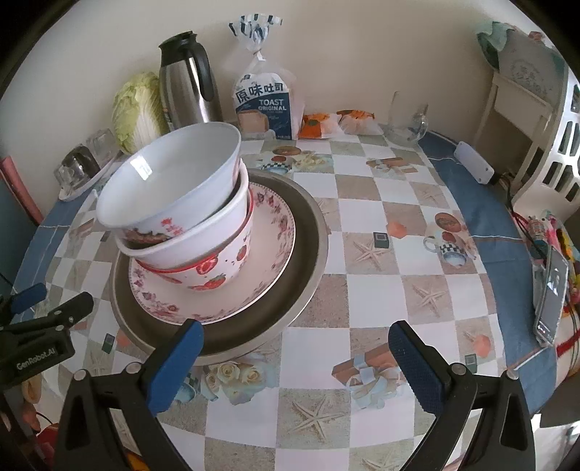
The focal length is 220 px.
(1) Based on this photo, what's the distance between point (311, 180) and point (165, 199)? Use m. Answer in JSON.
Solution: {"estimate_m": 0.240}
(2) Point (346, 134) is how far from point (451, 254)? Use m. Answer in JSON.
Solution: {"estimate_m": 0.335}
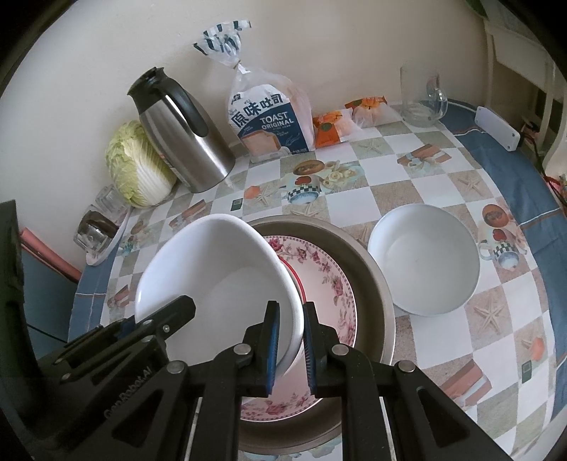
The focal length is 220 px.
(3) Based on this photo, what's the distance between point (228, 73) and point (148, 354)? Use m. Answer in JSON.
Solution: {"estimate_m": 0.501}
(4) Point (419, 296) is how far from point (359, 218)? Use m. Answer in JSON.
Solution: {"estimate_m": 0.127}
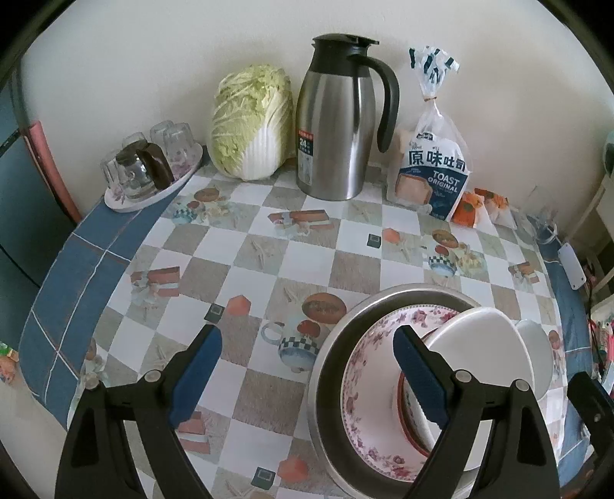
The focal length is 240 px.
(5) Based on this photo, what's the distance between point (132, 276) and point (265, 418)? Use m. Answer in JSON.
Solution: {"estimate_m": 0.281}
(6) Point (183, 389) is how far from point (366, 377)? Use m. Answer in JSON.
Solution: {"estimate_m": 0.178}
